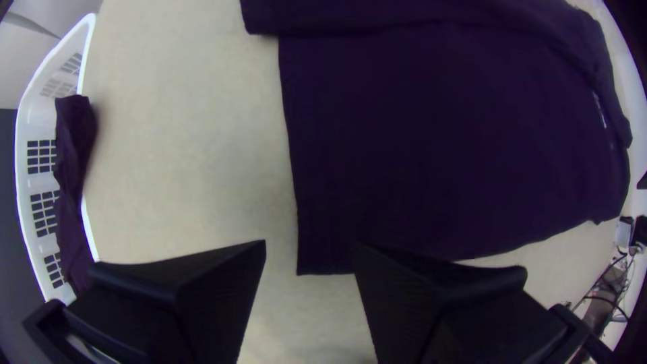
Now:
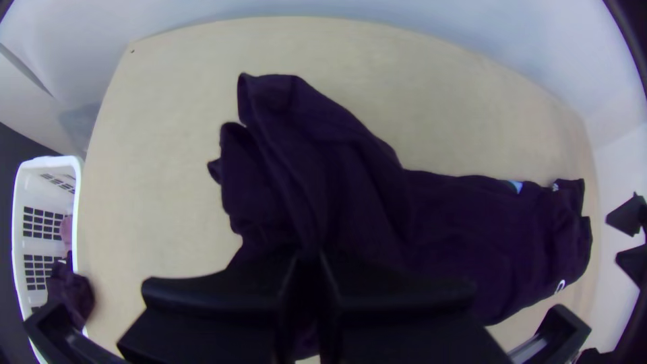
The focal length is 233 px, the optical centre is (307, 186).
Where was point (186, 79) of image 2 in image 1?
out of view
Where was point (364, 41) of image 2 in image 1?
out of view
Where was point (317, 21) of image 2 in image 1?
out of view
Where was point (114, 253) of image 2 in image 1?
[135, 39]
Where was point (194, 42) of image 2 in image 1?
out of view
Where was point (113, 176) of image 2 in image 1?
out of view
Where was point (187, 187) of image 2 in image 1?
out of view
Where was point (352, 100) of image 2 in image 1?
out of view
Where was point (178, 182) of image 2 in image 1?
out of view
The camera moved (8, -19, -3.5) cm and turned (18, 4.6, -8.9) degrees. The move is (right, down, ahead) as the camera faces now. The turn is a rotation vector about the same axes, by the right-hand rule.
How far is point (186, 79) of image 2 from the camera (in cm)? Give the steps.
In image 1: out of view, so can't triangulate
Depth by eye: about 24.2 cm
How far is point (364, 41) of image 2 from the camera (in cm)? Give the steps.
In image 1: out of view, so can't triangulate
Depth by eye: about 26.2 cm
